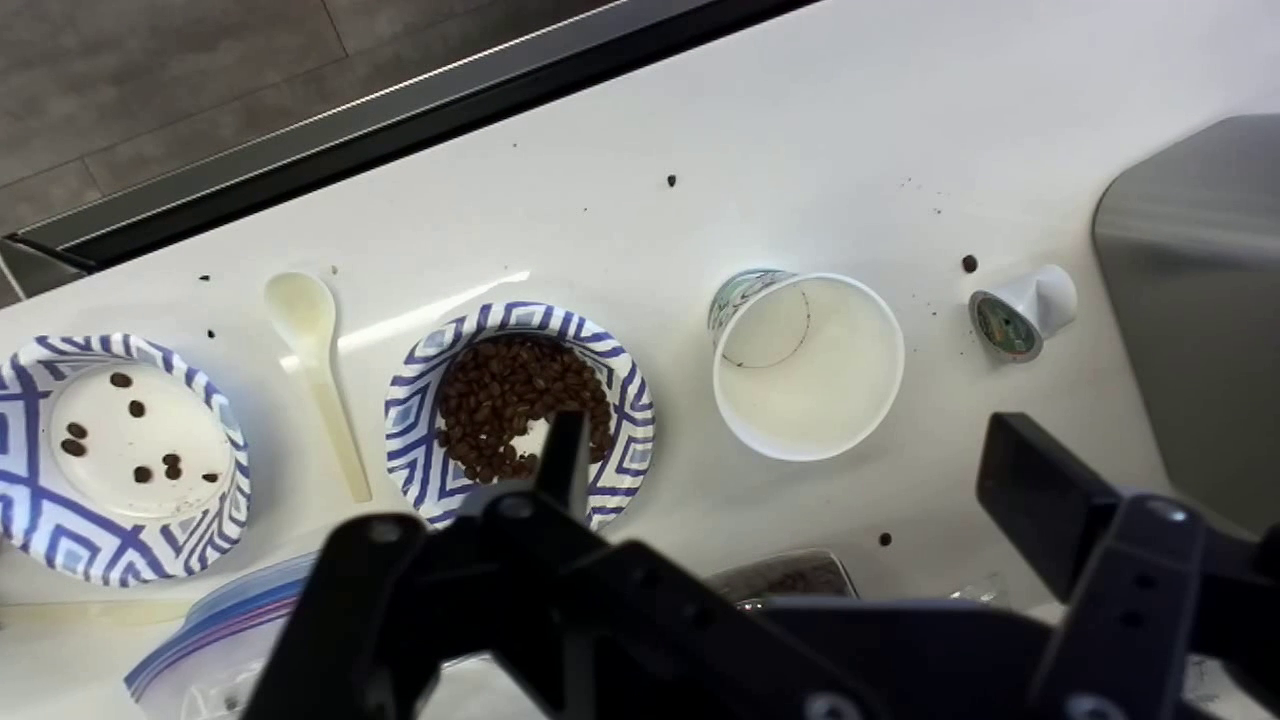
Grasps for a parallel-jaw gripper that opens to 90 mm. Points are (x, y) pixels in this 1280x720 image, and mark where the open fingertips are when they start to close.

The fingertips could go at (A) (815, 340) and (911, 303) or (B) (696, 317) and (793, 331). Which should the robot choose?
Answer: A

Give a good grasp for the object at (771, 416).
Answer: [[808, 348], [924, 367]]

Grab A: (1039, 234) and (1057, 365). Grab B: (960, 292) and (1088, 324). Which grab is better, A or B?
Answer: A

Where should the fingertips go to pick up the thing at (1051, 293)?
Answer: [[975, 283], [1057, 341]]

